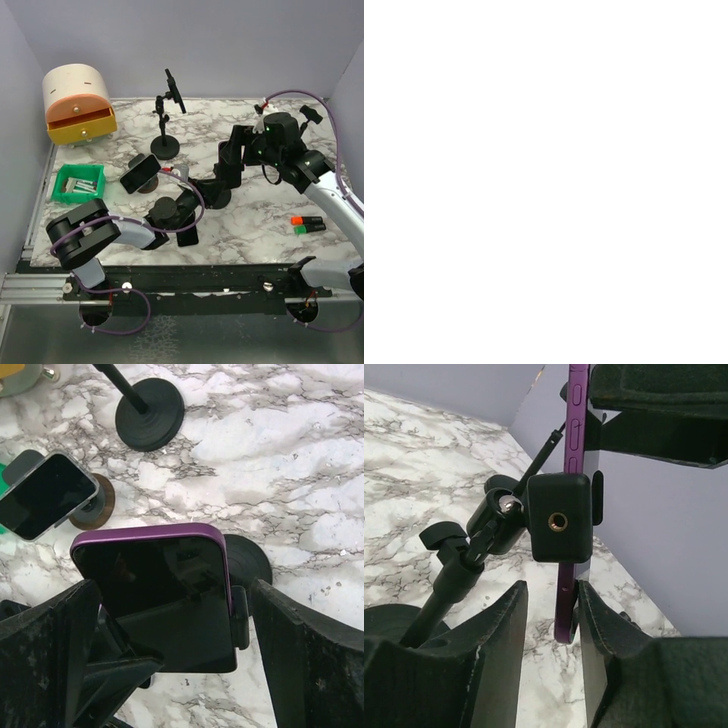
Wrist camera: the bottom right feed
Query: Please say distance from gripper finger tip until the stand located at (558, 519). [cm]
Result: ~4.3 cm
